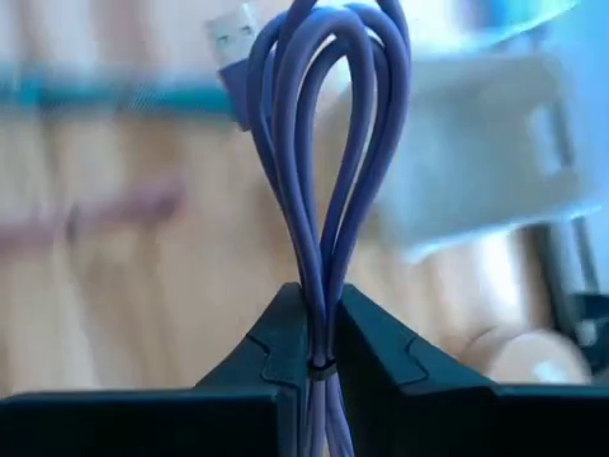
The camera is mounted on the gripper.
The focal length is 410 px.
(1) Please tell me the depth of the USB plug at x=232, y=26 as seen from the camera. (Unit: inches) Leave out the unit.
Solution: 13.5
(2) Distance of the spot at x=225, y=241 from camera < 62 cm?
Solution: Yes
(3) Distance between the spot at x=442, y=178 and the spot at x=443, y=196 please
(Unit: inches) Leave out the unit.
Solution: 0.7
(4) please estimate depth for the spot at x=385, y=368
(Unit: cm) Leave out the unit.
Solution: 6.4
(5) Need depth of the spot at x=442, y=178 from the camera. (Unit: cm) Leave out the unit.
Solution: 40.6
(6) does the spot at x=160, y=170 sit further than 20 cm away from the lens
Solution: Yes
